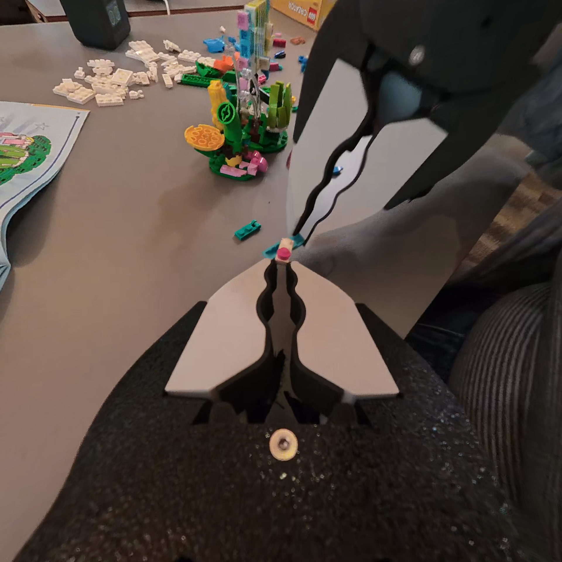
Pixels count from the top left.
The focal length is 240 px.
- Depth reading at the magenta round stud @ column 283, row 252 (cm)? No need to be exact. Spell it out.
- thirteen centimetres
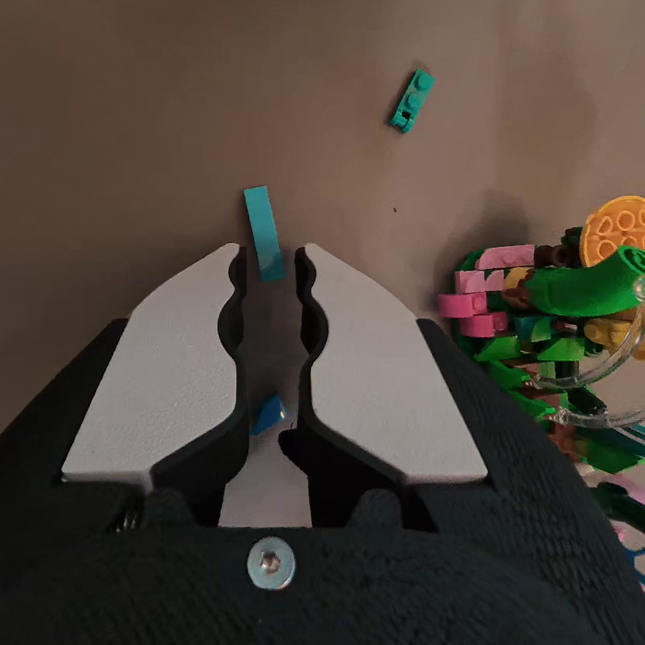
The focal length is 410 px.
- Depth reading at pixel column 479, row 239 (cm)? No need to be exact. Spell it out.
- seventeen centimetres
